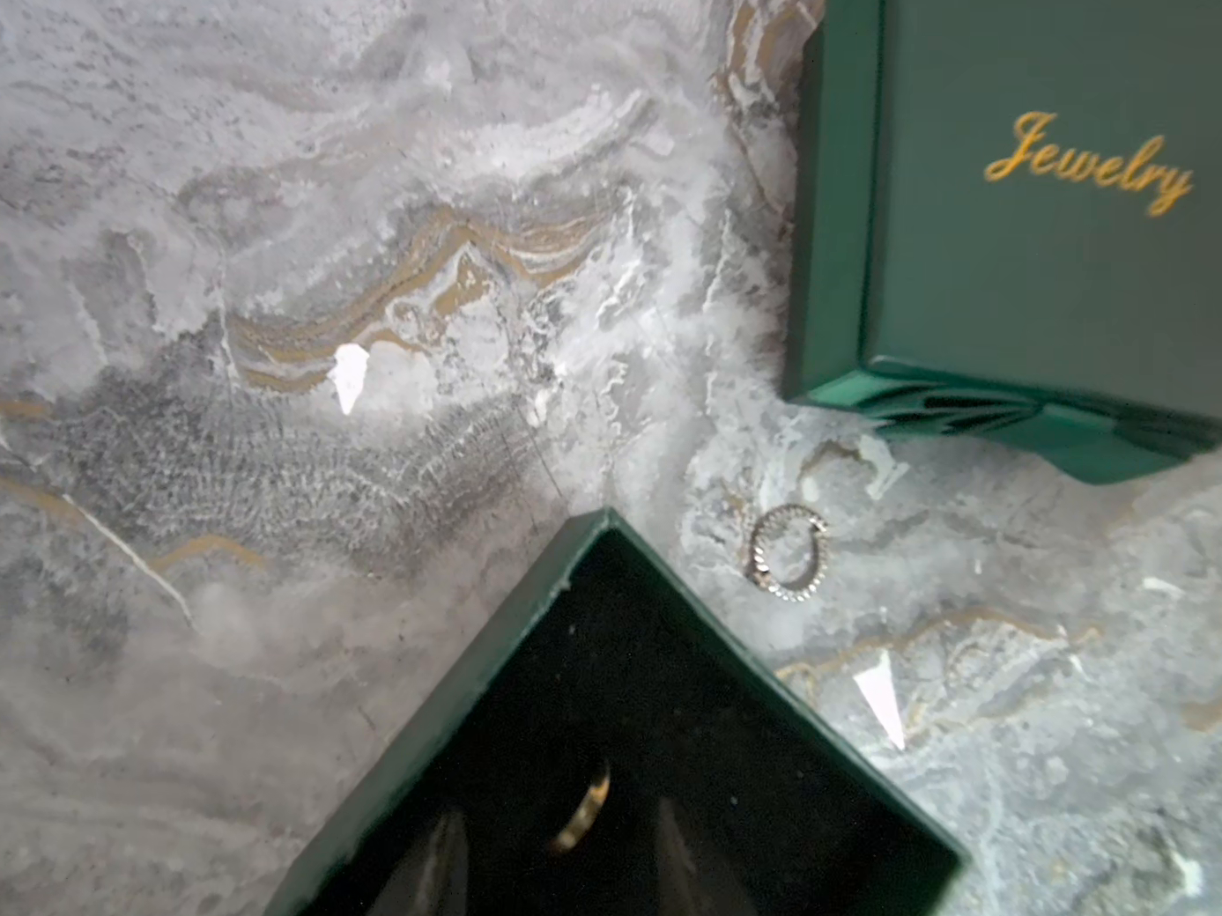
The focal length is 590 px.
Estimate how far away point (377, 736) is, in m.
0.11
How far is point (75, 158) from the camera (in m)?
0.11
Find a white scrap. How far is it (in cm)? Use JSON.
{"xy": [349, 357], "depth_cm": 11.6}
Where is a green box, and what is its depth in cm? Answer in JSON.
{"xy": [1030, 291], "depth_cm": 10.3}
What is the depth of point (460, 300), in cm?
12.1
